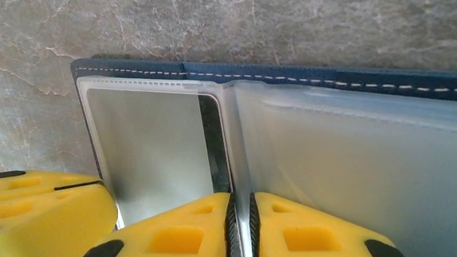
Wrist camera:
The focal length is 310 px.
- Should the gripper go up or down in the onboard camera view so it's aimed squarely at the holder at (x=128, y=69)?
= up
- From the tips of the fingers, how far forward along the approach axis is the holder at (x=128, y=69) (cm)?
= 2.7
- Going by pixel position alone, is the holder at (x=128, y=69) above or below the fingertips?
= above
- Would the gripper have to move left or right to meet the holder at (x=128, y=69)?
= left
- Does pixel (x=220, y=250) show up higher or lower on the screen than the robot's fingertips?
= lower
